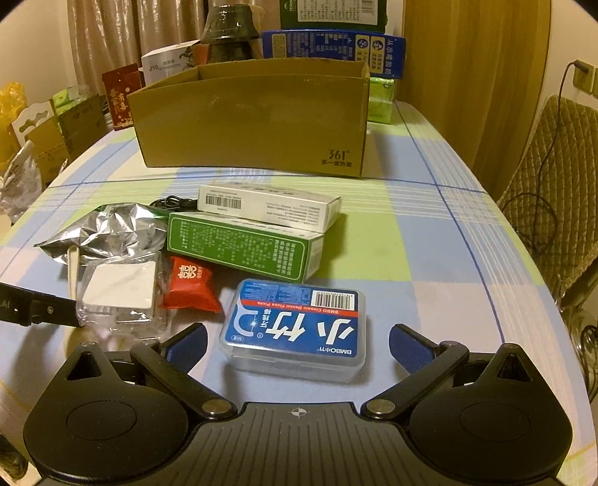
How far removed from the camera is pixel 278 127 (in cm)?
31.0

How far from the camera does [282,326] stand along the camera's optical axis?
15.7 centimetres

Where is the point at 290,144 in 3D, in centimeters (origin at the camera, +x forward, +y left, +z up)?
(32.3, 0.9, 13.9)

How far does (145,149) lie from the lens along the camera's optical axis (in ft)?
1.194

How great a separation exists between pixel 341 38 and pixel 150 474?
0.588m

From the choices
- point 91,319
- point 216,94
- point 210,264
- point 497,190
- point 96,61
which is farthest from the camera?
point 96,61

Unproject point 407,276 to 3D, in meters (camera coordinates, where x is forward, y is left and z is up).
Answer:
(0.225, -0.092, -0.016)

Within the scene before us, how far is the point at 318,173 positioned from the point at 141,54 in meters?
1.626

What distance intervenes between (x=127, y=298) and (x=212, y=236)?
0.077 metres

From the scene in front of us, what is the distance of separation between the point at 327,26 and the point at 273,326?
0.534 meters

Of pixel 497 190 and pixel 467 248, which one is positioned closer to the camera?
pixel 467 248

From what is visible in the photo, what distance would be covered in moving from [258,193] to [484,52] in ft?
2.619

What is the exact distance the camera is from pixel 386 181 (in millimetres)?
337

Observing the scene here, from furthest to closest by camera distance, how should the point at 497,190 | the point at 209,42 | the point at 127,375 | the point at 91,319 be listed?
the point at 497,190 > the point at 209,42 > the point at 91,319 > the point at 127,375

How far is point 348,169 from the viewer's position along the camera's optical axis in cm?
33.3

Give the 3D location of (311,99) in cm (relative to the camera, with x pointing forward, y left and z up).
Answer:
(27.7, -1.4, 17.6)

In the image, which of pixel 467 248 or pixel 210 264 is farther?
pixel 467 248

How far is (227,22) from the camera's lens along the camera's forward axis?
0.386 m

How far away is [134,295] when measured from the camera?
0.568 feet

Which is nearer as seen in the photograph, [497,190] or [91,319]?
[91,319]

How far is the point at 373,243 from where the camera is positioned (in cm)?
25.6

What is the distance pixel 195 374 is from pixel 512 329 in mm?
247

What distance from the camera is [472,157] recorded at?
732 millimetres
